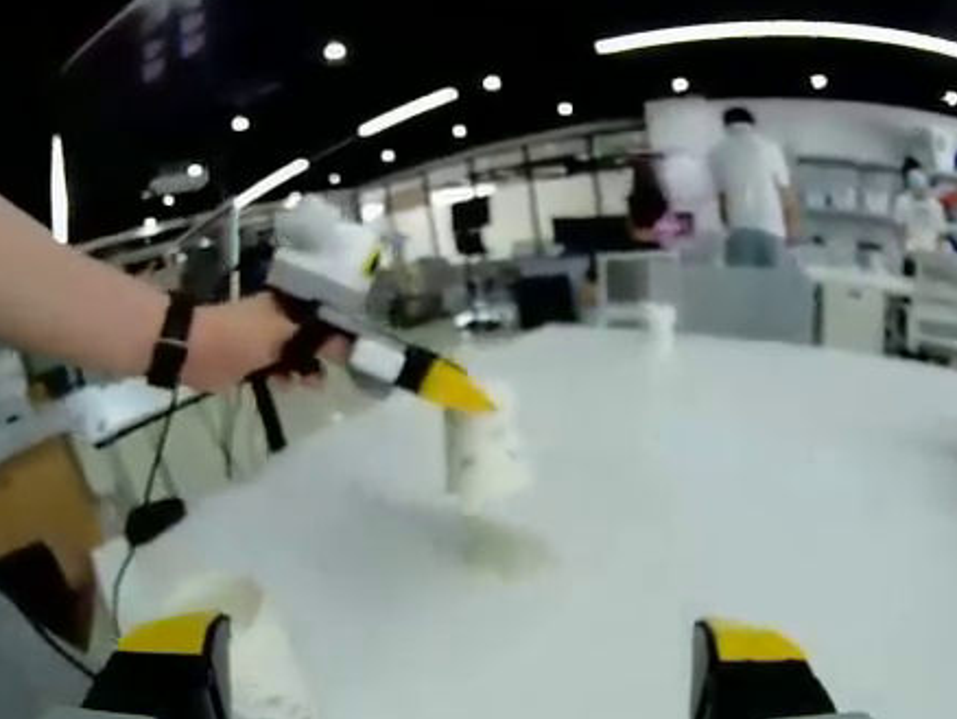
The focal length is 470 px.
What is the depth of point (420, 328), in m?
5.012
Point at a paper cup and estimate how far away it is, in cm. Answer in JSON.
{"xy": [488, 466], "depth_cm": 33.5}
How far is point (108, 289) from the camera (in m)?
0.238
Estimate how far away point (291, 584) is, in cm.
39.2
